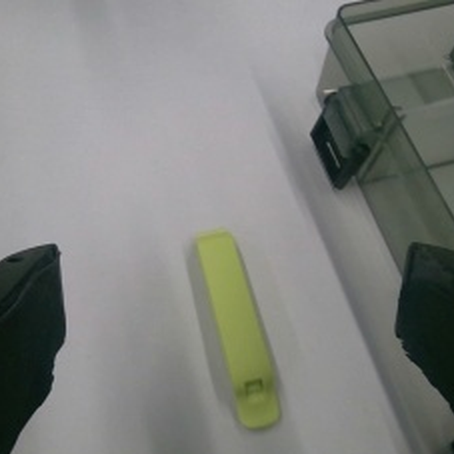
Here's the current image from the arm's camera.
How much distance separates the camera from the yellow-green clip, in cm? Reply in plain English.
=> 13.9cm from the camera.
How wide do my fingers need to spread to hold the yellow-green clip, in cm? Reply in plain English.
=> That'd be about 1.3cm.
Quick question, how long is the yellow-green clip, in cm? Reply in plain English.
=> Estimated 6.7cm.
